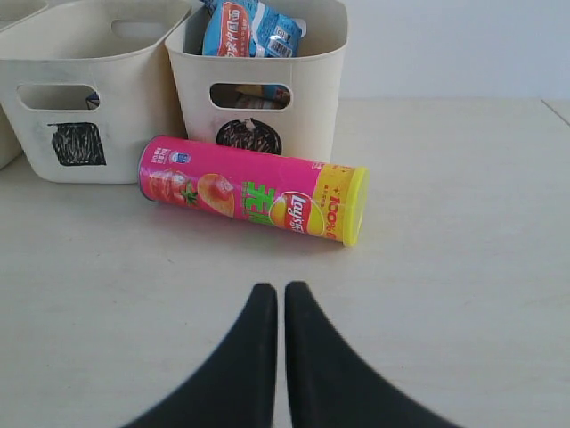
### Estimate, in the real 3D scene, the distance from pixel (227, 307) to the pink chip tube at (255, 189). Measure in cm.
10.2 centimeters

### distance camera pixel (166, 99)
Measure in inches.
18.0 inches

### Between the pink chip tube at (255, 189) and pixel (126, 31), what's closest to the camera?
The pink chip tube at (255, 189)

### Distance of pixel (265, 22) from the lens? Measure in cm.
52.6 centimeters

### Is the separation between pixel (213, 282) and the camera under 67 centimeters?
Yes

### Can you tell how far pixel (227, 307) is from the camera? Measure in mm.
344 millimeters

